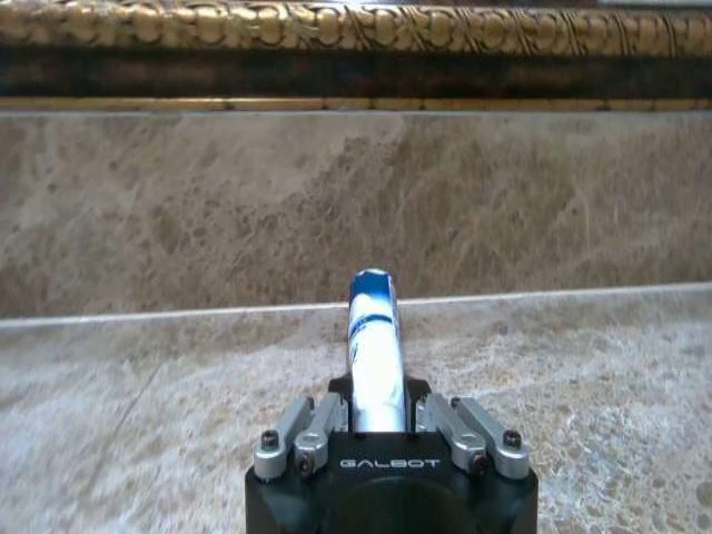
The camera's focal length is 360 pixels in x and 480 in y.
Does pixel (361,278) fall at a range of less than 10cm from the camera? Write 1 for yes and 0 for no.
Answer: 0
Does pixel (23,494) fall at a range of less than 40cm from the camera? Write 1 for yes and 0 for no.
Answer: 1
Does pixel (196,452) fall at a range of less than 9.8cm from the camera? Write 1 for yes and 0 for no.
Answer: 0
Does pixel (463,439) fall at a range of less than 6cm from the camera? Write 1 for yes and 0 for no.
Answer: 0
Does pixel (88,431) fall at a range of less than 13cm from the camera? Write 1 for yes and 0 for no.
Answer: 0
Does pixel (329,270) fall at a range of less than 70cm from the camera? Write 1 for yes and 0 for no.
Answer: 1
